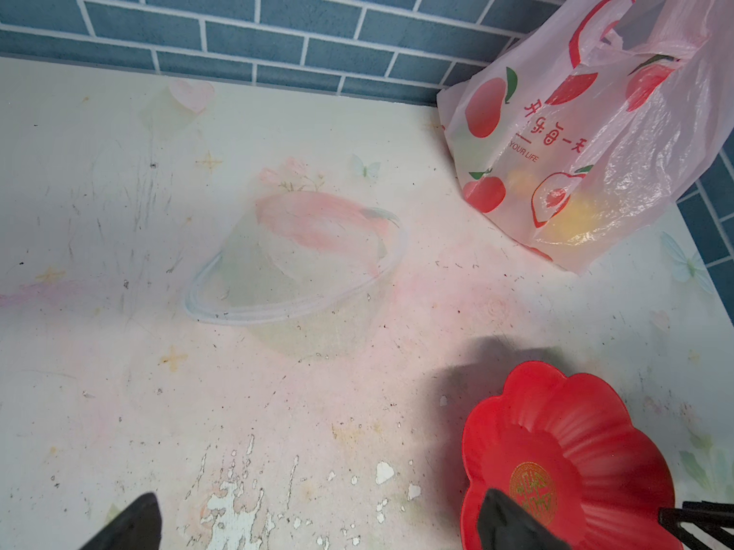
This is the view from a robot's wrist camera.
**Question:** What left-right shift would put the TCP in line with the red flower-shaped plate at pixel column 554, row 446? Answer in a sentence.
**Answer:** Measured sideways from the fingers, the position of the red flower-shaped plate at pixel column 554, row 446 is 26.7 centimetres right.

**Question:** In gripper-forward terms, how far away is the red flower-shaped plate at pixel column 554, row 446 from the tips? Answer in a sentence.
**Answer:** Along where the gripper points, the separation between its tips and the red flower-shaped plate at pixel column 554, row 446 is 20.2 centimetres.

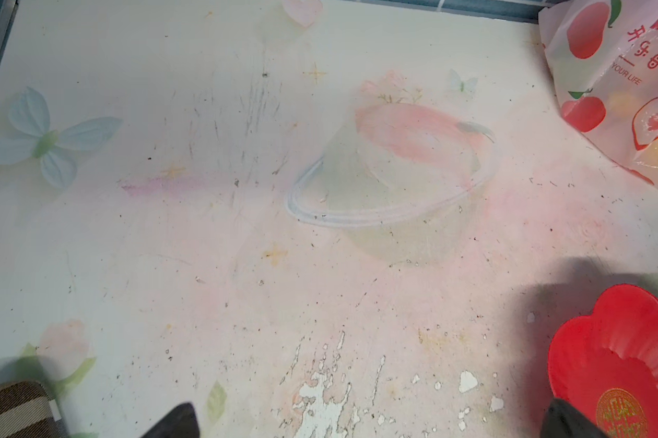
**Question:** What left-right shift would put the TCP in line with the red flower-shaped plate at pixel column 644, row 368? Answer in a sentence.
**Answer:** Measured sideways from the fingers, the position of the red flower-shaped plate at pixel column 644, row 368 is 30.5 centimetres right.

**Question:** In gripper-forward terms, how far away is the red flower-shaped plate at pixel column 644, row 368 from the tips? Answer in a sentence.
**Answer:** Along where the gripper points, the separation between its tips and the red flower-shaped plate at pixel column 644, row 368 is 20.8 centimetres.

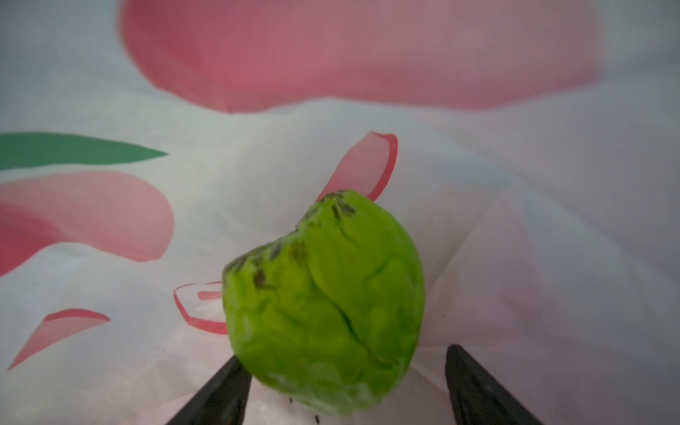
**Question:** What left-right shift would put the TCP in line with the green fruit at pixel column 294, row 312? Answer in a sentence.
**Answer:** Measured sideways from the fingers, the position of the green fruit at pixel column 294, row 312 is 1.4 centimetres left.

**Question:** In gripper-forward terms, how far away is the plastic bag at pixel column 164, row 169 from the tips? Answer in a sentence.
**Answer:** Along where the gripper points, the separation between its tips and the plastic bag at pixel column 164, row 169 is 14.5 centimetres.

